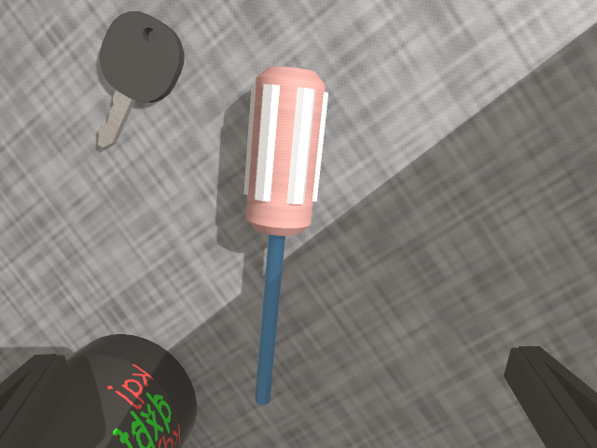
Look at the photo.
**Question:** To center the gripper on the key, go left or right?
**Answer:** I'm going with left.

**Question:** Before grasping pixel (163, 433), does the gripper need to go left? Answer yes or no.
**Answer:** Yes.

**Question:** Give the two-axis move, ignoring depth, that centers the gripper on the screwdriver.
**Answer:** Needs 0.2 centimetres left and 2.4 centimetres up to point at the screwdriver.

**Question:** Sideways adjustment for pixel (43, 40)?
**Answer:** 7.8 centimetres left, approximately.

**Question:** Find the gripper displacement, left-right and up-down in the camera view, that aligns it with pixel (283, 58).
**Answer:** I'd say 0.1 centimetres left and 5.3 centimetres up.

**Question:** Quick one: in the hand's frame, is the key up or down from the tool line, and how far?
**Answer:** 5.0 centimetres up relative to the gripper axis.

